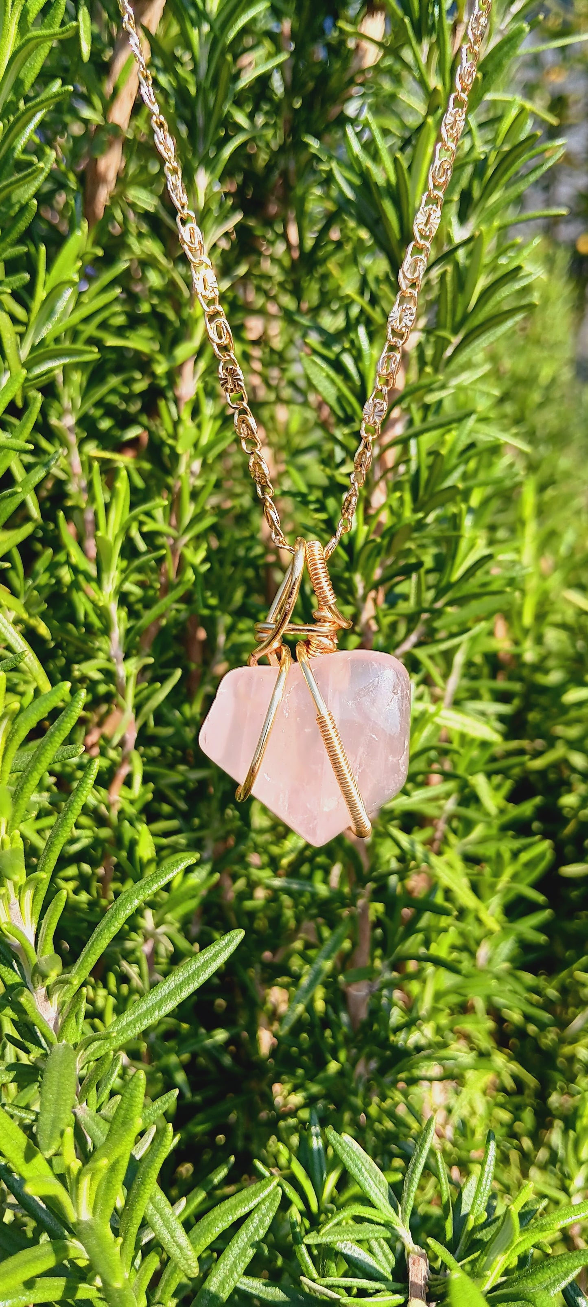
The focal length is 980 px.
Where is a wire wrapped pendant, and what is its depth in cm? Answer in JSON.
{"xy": [313, 716], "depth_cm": 13.8}
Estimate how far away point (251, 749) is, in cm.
13.7
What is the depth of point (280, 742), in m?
0.14
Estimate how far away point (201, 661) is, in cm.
16.6
